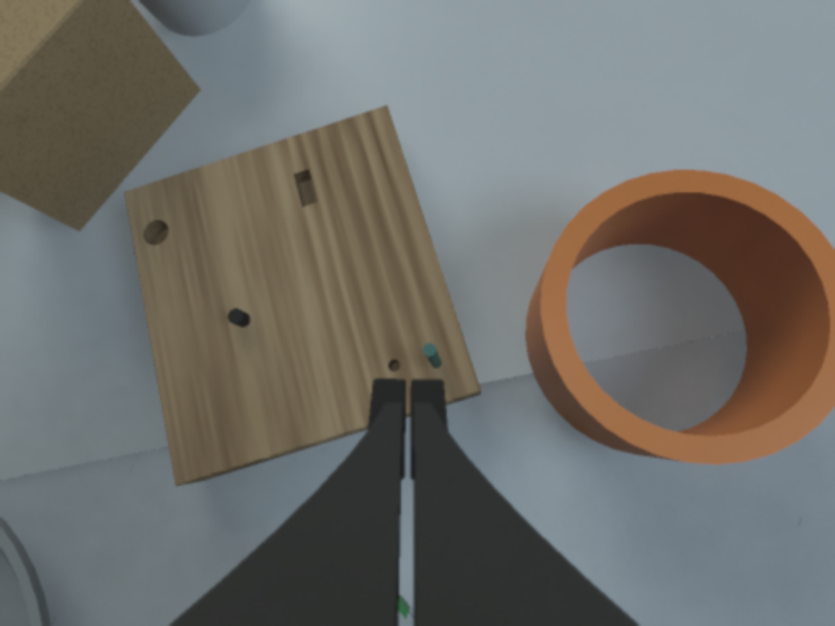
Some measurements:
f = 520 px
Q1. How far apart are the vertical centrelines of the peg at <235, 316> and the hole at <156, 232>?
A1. approximately 6 centimeters

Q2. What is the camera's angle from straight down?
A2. approximately 14°

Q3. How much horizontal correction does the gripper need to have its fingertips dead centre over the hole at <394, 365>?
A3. approximately 2 centimeters

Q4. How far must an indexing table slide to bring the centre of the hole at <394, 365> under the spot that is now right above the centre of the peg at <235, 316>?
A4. approximately 6 centimeters

